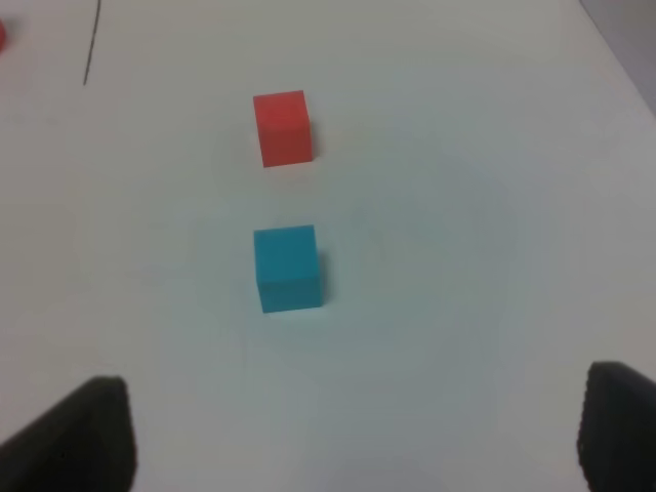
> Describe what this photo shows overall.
Two plain cubes, one red and one teal-blue, sit on a pale, smooth surface. Dark, blurry gripper fingers show at the lower left and lower right. A thin dark line and a bit of something red are at the upper left edge.
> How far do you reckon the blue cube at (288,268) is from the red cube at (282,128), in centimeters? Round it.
About 14 cm.
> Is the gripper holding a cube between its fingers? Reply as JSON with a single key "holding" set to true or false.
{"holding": false}
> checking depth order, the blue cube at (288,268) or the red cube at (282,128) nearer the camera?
The blue cube.
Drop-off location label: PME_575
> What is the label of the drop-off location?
PME_575
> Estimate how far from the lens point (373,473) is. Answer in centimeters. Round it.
About 36 cm.
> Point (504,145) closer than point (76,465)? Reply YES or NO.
NO.
